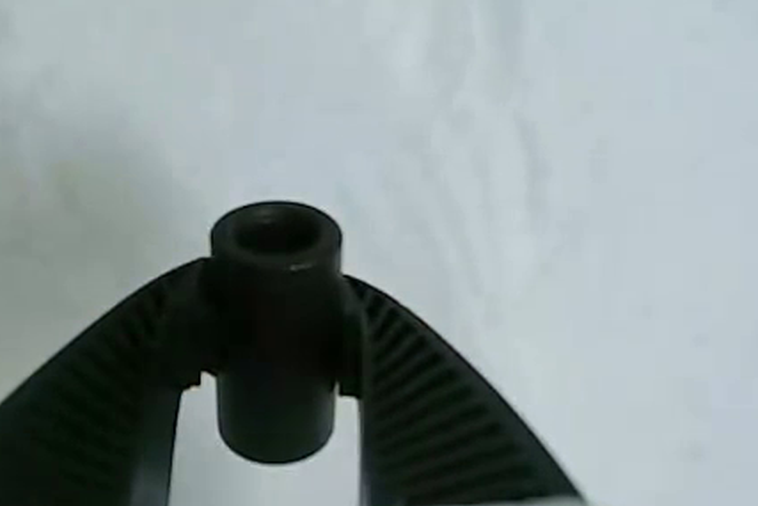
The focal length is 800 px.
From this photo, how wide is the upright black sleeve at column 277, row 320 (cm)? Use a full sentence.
The real width of the upright black sleeve at column 277, row 320 is roughly 2.1 centimetres.

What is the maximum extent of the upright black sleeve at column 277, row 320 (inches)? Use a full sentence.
The real-world length of the upright black sleeve at column 277, row 320 comes to approximately 1.7 inches.

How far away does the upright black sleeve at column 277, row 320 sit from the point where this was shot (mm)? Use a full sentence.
The upright black sleeve at column 277, row 320 has a depth from the camera of 121 millimetres.

